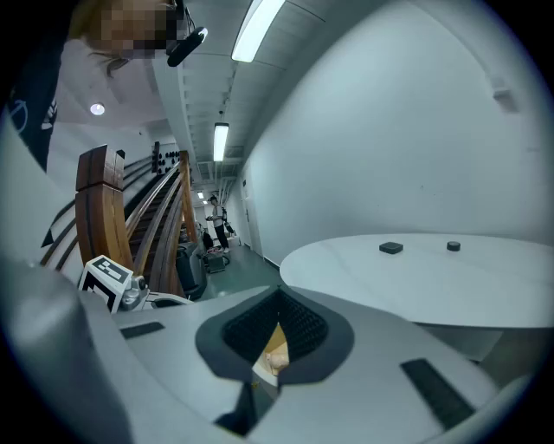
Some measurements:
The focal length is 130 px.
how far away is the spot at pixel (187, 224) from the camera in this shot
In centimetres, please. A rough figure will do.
197 centimetres

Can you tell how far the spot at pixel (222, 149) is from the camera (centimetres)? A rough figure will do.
208 centimetres

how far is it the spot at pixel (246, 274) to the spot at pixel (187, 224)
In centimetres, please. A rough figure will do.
134 centimetres

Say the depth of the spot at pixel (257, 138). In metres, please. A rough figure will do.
1.96 metres

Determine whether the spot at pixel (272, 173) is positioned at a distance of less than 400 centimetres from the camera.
yes

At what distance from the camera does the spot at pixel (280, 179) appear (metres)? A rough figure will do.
1.57 metres

